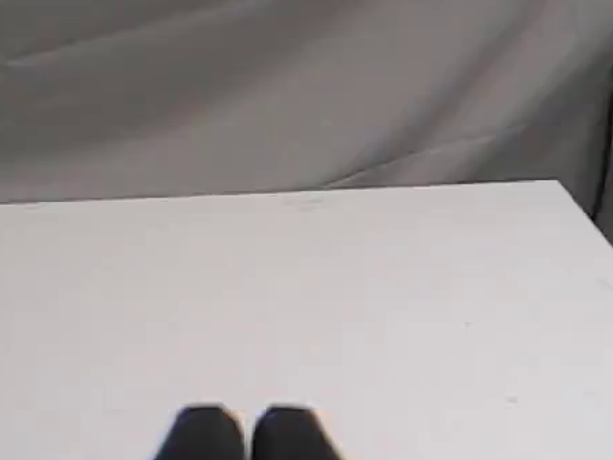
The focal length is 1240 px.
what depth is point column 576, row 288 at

Roughly 0.64 m

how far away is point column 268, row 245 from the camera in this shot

Roughly 0.67 m

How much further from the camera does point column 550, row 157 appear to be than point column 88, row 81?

Roughly 0.24 m

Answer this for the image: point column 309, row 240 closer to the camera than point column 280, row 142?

Yep

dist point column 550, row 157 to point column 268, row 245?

Roughly 0.90 m

